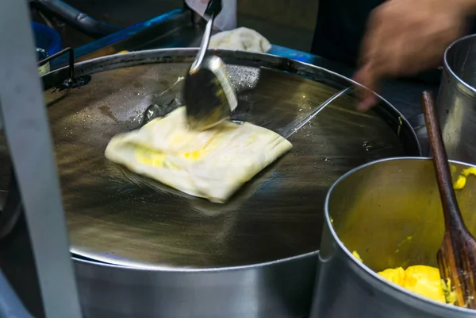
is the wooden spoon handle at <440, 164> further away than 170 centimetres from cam no
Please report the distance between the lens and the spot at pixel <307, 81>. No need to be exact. 115 centimetres
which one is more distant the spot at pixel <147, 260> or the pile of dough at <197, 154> the pile of dough at <197, 154>
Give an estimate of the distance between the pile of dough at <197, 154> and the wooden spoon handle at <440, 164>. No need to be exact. 35 centimetres
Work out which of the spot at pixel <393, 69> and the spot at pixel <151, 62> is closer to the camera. the spot at pixel <393, 69>
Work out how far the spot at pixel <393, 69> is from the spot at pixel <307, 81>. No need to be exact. 21 centimetres
